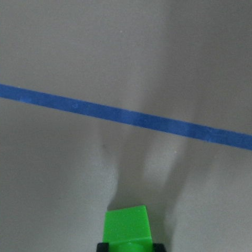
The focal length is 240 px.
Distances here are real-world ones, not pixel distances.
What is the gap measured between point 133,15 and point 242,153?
115 mm

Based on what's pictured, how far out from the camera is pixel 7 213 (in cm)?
20.4

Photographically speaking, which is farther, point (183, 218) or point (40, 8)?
point (183, 218)

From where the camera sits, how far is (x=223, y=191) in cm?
17.6

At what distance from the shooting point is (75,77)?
0.546ft

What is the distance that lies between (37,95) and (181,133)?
0.10 meters

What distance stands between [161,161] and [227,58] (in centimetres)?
8.0

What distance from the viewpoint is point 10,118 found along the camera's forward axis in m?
0.18

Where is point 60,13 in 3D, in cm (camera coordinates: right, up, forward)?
(-4.3, 7.4, 15.6)

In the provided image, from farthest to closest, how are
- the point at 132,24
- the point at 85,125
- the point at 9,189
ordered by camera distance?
the point at 9,189 > the point at 85,125 > the point at 132,24

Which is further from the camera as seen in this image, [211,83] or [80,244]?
[80,244]

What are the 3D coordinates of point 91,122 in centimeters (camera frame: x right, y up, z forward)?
(-2.5, 0.2, 17.4)

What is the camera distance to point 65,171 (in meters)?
0.19

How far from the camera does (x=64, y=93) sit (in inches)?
6.71

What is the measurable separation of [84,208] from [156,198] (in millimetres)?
58

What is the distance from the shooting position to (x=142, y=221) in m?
0.16

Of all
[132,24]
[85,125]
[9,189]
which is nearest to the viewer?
[132,24]

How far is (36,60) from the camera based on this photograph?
0.17m

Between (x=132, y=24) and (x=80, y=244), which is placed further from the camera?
(x=80, y=244)

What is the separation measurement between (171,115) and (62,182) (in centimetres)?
9.9

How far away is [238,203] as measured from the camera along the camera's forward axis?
0.581 ft

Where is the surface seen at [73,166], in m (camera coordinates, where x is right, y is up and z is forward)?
(-0.040, -0.031, 0.185)

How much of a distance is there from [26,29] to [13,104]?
5.5 cm
